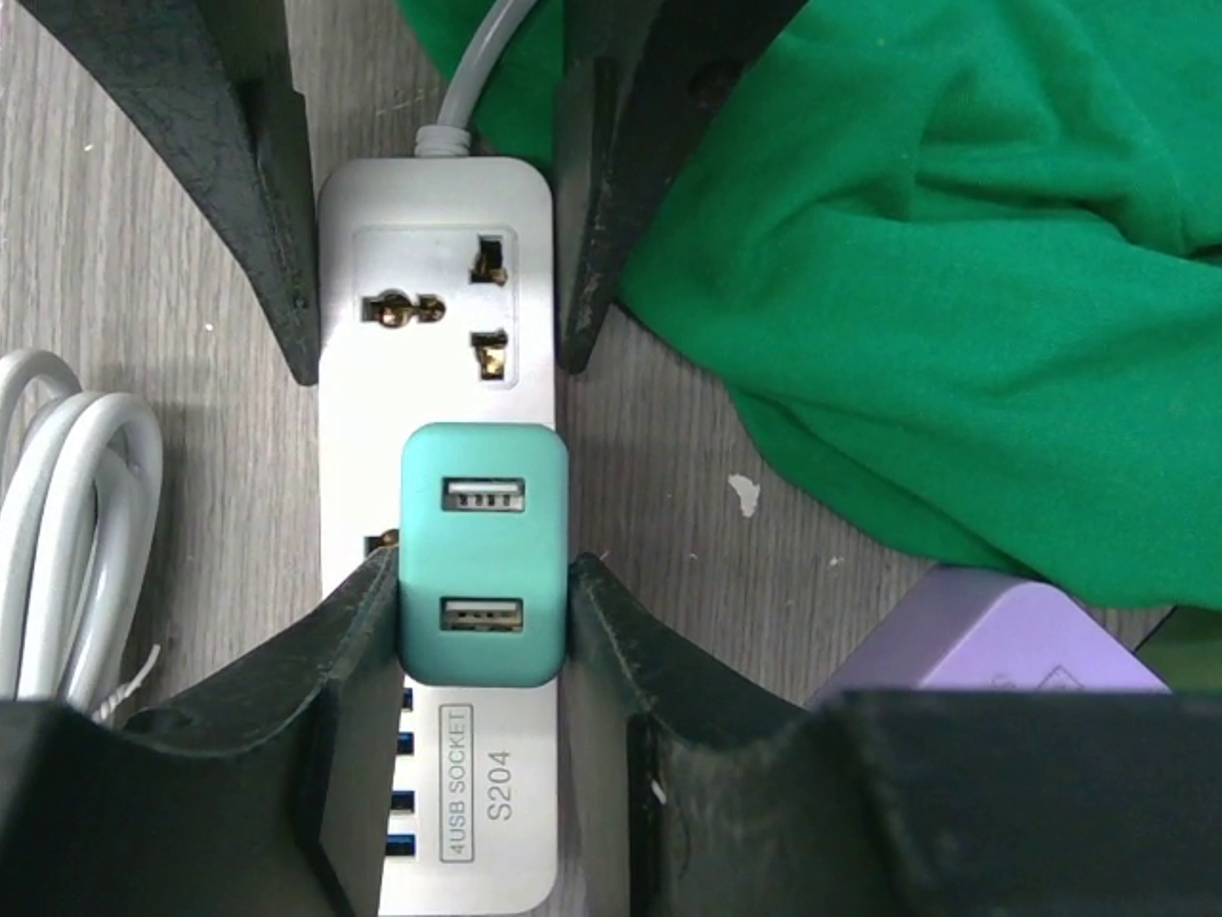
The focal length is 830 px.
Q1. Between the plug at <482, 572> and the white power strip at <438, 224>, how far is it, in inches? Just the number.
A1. 3.1

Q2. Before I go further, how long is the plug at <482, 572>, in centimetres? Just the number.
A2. 3.9

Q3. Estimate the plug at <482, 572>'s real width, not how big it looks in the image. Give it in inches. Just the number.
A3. 1.0

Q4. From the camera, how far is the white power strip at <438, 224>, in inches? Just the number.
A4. 6.6

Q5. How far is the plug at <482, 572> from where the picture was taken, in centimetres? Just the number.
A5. 12.4

